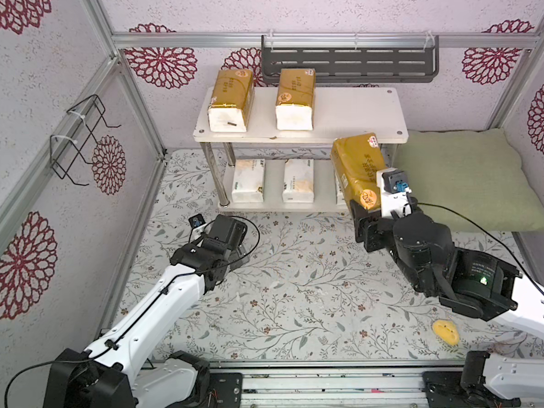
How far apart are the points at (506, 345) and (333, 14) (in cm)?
94.5
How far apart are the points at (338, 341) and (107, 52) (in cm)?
98.9
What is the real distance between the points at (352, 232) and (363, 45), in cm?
53.8
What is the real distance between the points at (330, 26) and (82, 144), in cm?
69.9
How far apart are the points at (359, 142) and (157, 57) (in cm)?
71.4
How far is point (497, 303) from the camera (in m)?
0.42
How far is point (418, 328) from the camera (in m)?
0.84
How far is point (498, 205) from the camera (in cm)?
94.1
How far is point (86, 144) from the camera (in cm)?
80.9
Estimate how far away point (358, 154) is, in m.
0.63
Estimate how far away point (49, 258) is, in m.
0.75
